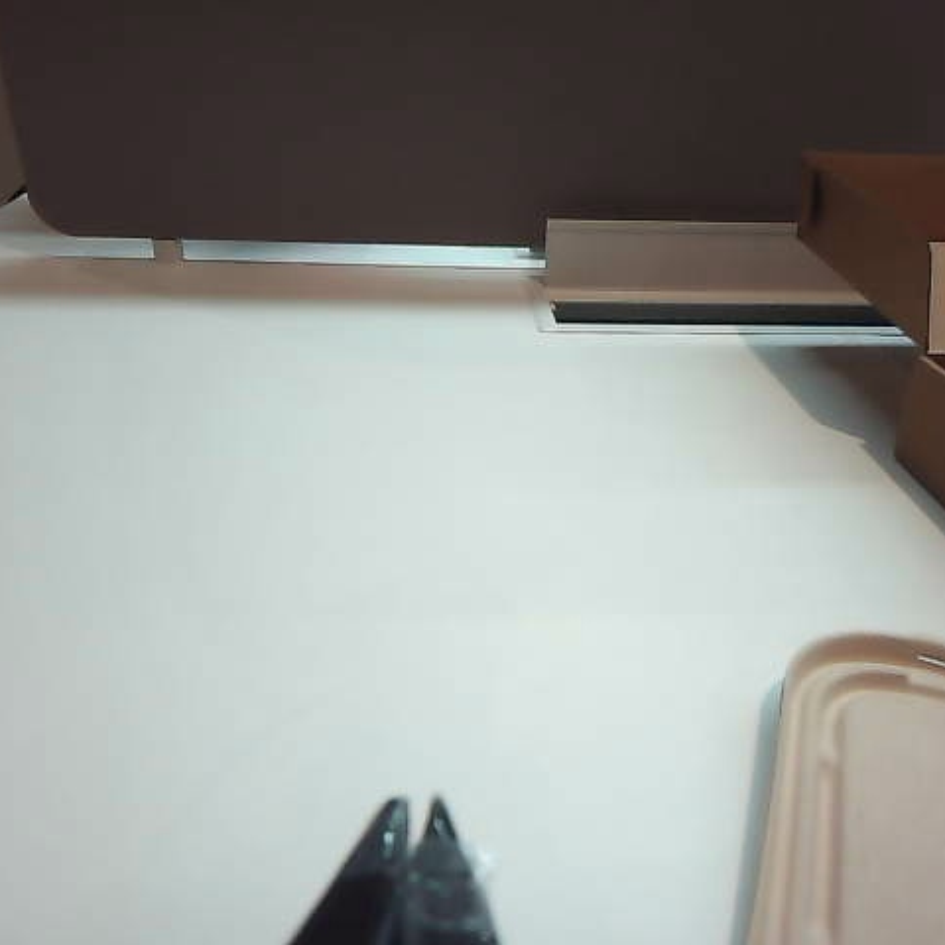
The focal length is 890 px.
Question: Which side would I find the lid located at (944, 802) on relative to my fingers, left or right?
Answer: Right.

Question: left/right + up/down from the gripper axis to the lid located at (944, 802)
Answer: 15.0 cm to the right / 15.3 cm down.

